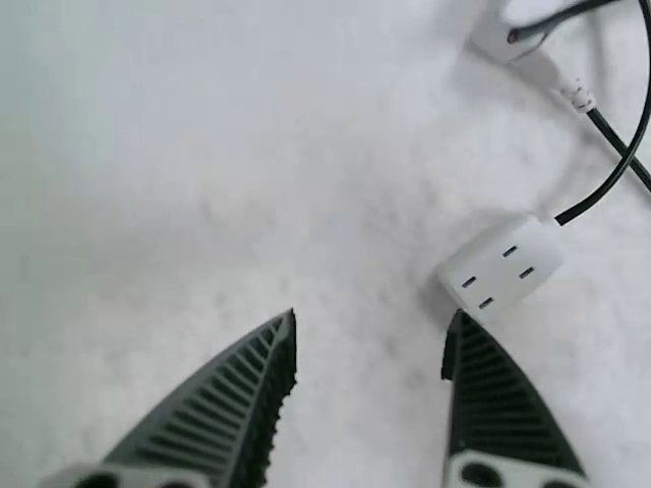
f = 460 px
- If you measured from the camera, would the point at x=476, y=449 or the point at x=240, y=226 be closer?
- the point at x=476, y=449
- How far away does the point at x=37, y=470 sit from the point where this was shot?
- 23.1 centimeters
- How far is the point at x=592, y=112 from where the picture was taken?
- 18.8 centimeters
- Does the point at x=35, y=92 lie beyond 40 centimeters of the camera?
- nope
- What distance separates the point at x=256, y=153 from the camera?
- 20.3 centimeters
- What distance is the point at x=518, y=257 from the camera at?
- 19.8 centimeters
